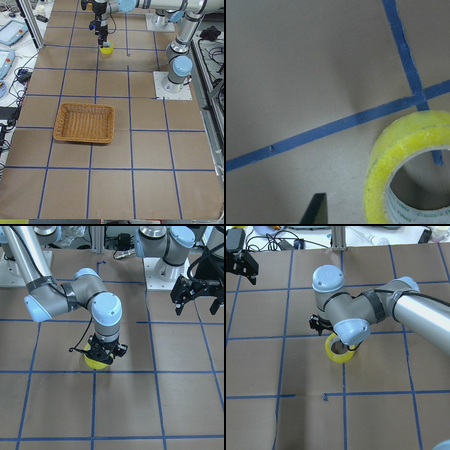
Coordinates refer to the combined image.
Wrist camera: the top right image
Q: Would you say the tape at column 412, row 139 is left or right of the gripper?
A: Right
